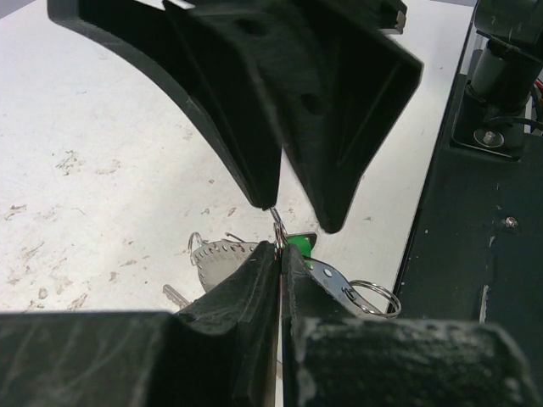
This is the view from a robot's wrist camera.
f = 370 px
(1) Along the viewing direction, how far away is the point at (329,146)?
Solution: 13.1 centimetres
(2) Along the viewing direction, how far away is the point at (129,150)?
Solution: 40.6 centimetres
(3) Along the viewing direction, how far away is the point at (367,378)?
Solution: 2.9 centimetres
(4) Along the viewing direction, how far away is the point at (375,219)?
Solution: 32.8 centimetres
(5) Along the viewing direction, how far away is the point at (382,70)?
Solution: 12.5 centimetres
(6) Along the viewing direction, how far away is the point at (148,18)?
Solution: 11.5 centimetres
